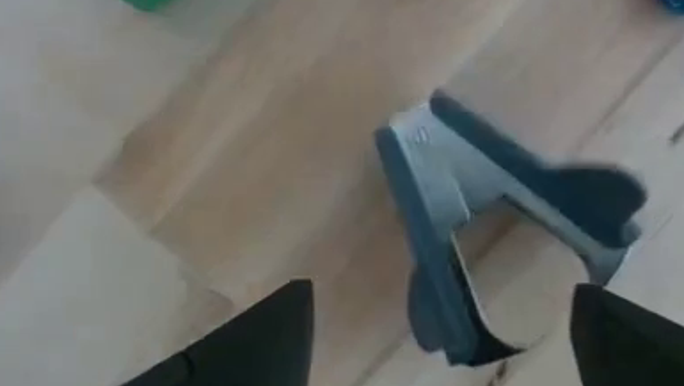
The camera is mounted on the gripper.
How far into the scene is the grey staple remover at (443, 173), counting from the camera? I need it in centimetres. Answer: Approx. 11.8 cm
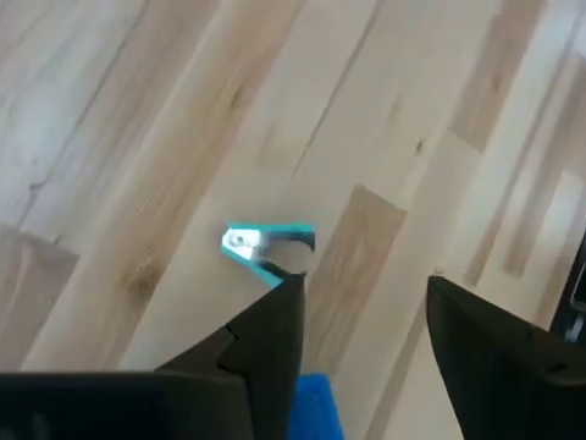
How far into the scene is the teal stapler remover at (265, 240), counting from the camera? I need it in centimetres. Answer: Approx. 24.2 cm
